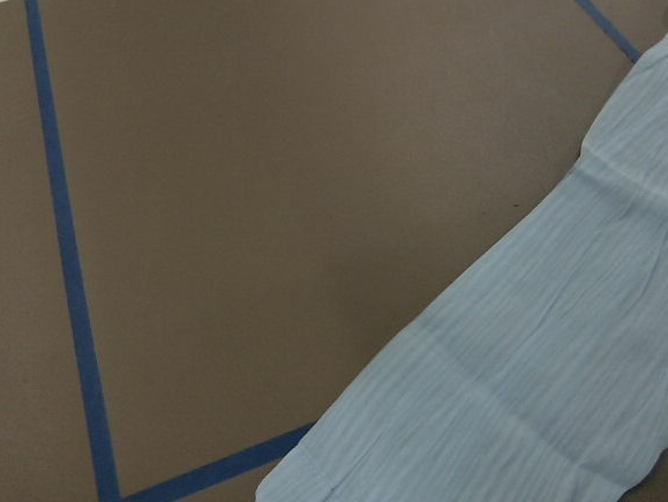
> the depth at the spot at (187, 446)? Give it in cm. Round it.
Depth: 26 centimetres.
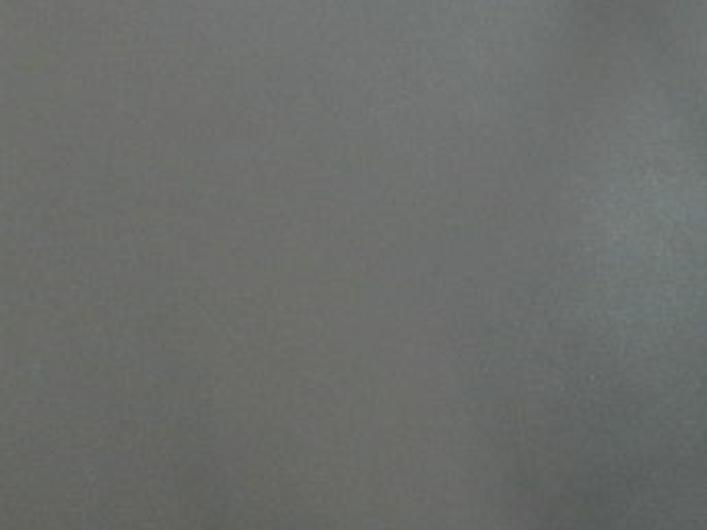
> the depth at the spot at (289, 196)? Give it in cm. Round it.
Depth: 31 centimetres.
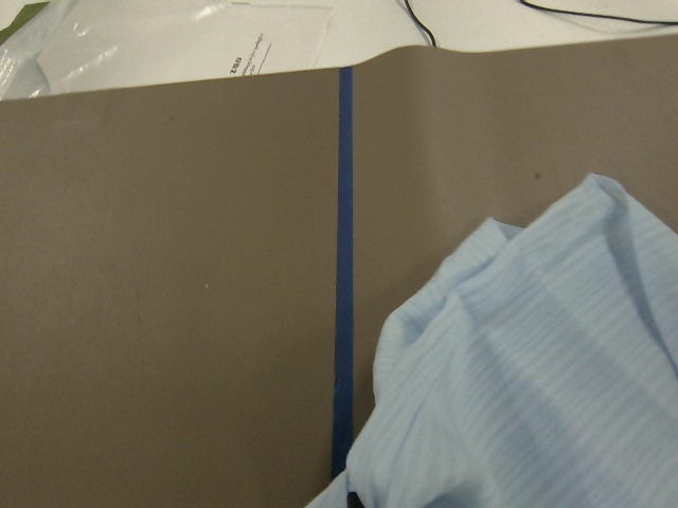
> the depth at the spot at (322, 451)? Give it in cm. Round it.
Depth: 24 centimetres.
